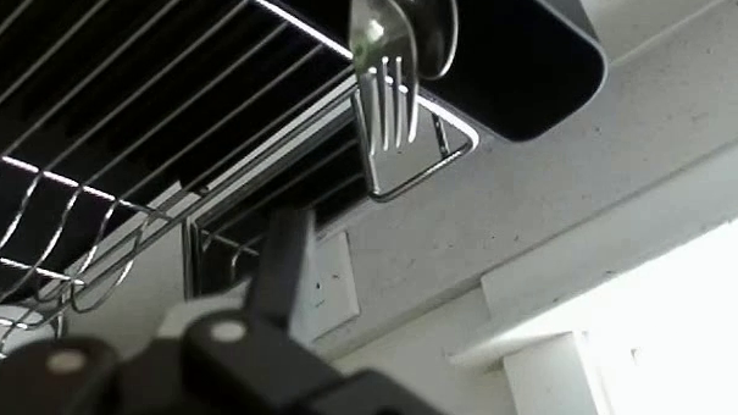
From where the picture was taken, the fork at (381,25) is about 301 mm away.
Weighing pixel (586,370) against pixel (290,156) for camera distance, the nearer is pixel (290,156).
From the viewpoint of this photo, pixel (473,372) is 662 mm away.
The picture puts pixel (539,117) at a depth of 369 mm.
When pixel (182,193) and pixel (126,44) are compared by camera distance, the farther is pixel (182,193).
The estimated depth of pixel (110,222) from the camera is 560 mm.
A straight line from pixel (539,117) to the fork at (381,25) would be 99 mm long.
